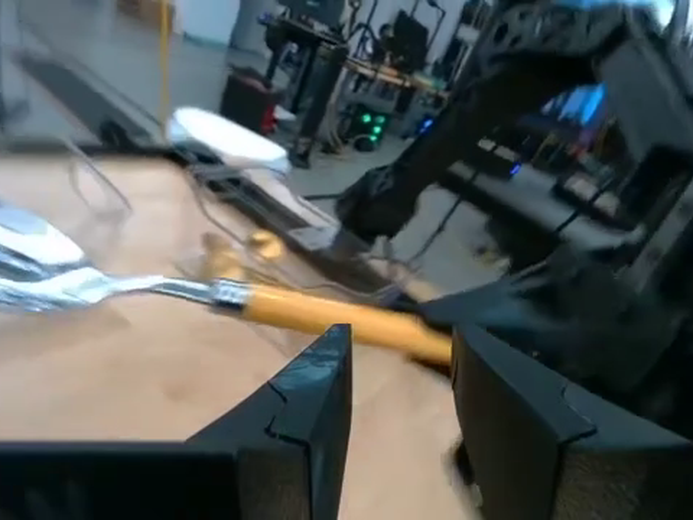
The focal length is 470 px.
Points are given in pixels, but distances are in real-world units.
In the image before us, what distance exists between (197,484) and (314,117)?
420.8 cm

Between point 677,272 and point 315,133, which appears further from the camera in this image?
point 315,133

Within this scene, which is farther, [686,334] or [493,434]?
[686,334]

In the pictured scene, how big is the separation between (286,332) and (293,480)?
48.4 centimetres

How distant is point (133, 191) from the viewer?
2.156 feet

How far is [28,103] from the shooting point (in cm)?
283.4

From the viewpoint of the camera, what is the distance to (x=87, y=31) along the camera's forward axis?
14.899 feet

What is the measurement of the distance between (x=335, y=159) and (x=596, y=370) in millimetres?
4625

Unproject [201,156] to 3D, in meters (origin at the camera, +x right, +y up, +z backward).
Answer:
(-0.254, 0.181, -0.825)

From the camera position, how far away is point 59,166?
633 millimetres

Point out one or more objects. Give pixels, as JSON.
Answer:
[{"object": "handle", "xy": [321, 309]}]

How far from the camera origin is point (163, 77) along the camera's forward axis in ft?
14.78

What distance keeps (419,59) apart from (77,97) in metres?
3.44

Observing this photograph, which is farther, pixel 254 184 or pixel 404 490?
pixel 254 184

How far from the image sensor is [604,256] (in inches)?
7.70

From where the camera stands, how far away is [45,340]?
383 millimetres

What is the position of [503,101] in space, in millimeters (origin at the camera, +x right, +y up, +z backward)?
(142, 143, -423)

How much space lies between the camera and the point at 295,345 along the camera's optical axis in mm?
505
